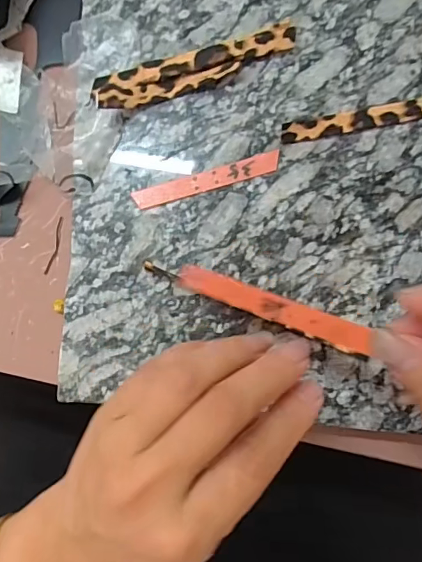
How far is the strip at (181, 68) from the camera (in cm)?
26.7
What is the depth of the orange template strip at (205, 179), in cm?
27.0
